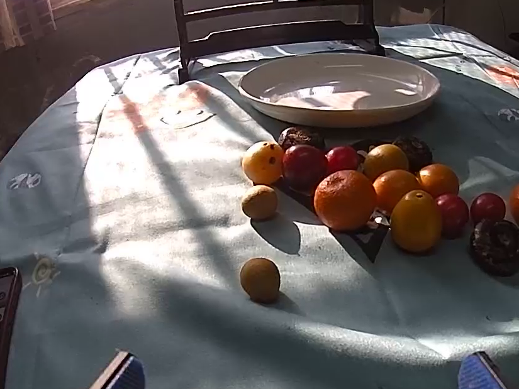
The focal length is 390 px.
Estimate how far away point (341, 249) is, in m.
0.274
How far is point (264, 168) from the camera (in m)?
0.330
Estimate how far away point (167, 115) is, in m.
0.471
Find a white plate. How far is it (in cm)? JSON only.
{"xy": [323, 87], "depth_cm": 50.5}
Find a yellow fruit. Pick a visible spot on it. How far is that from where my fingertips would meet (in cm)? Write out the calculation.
Where the fingertips would meet: pixel (299, 345), depth ≈ 13.1 cm
Yellow fruit: pixel (417, 221), depth ≈ 25.2 cm
Forward = object depth - fingertip depth = 25.2 - 13.1 = 12.1 cm
Right of the fingertips ≈ 7.9 cm
Down from the fingertips ≈ -5.0 cm
Distance = √(forward² + right² + down²) = √(12.1² + 7.9² + (-5.0)²) = 15.3 cm
